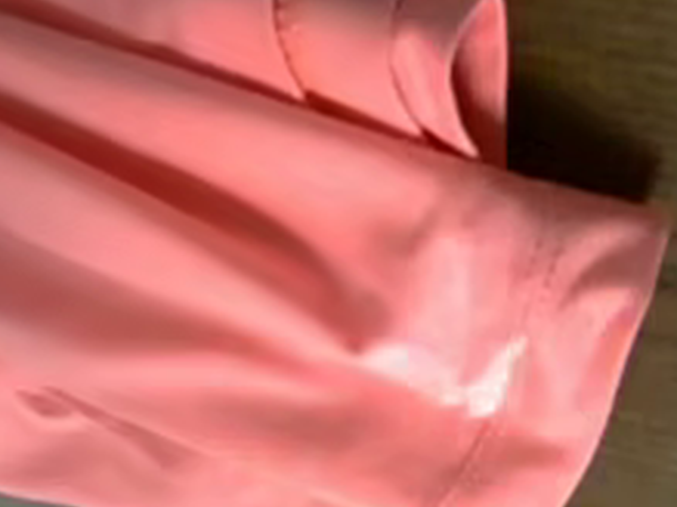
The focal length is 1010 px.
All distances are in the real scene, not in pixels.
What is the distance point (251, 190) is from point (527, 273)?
4.8 centimetres

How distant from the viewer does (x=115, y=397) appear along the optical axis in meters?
0.190

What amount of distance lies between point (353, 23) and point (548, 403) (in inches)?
2.58

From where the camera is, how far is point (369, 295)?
161 mm

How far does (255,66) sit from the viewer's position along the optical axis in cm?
15.5

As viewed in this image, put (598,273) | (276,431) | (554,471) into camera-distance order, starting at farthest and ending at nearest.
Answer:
(276,431)
(554,471)
(598,273)

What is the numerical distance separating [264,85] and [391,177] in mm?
26

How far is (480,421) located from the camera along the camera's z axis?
166 millimetres

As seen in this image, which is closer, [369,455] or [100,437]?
[369,455]

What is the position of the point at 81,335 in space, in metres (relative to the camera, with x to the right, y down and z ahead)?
(-0.046, 0.015, 0.185)

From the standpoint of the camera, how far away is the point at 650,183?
15.5 centimetres

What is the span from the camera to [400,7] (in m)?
0.141

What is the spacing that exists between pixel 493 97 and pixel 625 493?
8.6cm

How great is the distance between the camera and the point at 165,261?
0.174 m

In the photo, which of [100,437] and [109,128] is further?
[100,437]

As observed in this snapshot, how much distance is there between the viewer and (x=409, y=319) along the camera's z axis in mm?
158

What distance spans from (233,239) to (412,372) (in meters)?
0.037

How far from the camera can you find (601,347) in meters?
0.146

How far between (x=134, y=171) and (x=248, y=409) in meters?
0.047

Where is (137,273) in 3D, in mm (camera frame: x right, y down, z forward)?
(-35, 4, 179)

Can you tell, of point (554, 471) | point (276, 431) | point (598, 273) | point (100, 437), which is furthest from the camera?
point (100, 437)

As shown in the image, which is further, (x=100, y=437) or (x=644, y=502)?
(x=100, y=437)

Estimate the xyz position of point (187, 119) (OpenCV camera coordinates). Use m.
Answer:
(-0.024, -0.021, 0.164)
